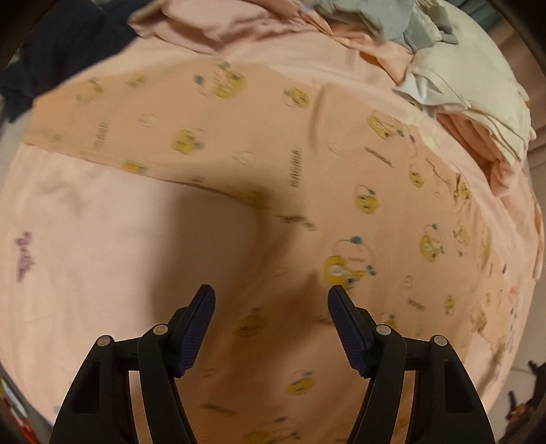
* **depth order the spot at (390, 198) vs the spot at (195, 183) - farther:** The spot at (390, 198)
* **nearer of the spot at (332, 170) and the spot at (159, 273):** The spot at (159, 273)
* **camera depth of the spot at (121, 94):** 0.121m
